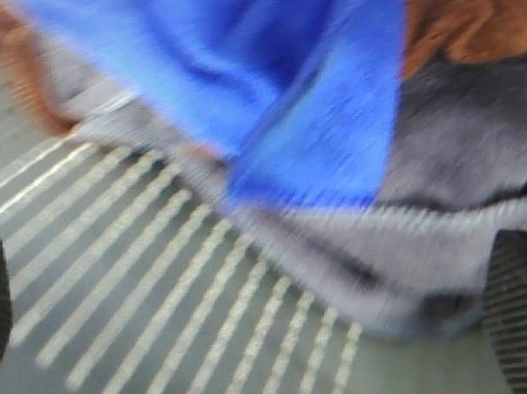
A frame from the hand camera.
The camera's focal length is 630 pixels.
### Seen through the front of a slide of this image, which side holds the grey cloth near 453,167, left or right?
right

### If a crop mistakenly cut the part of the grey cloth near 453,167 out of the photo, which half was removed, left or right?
right

